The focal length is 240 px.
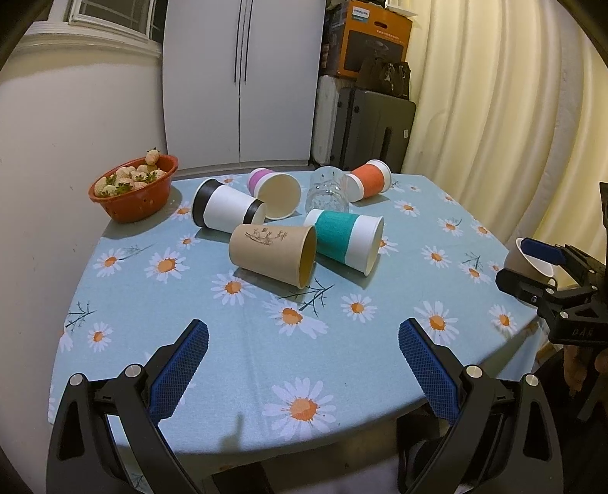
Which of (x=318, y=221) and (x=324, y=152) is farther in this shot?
(x=324, y=152)

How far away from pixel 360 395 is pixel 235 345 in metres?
0.127

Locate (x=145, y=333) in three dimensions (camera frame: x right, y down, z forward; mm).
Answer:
(-170, 90, 201)

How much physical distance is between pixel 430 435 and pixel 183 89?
1.936m

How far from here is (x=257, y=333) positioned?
22.4cm

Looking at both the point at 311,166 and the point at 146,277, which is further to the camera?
the point at 311,166

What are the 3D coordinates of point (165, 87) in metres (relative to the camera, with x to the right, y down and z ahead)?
(-0.864, -1.009, 1.050)

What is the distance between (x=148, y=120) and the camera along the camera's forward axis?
0.997 meters

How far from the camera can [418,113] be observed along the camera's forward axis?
106.6cm

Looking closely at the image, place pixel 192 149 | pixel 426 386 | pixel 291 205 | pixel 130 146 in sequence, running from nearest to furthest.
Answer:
pixel 426 386
pixel 291 205
pixel 130 146
pixel 192 149

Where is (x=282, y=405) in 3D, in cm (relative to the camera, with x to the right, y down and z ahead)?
(-1.8, 13.3, 16.9)

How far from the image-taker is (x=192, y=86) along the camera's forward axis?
111.4 cm

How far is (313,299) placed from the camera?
0.263 meters

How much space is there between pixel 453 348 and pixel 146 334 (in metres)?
0.341

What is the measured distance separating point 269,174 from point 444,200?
0.444 meters

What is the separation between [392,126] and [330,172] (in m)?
1.014

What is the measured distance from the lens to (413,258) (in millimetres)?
336

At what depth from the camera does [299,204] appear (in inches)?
16.67

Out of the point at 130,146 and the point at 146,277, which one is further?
the point at 130,146

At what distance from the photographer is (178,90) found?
1.097 metres

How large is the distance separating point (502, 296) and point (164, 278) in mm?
502

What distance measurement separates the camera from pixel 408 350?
3.77 inches

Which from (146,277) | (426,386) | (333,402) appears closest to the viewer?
(426,386)
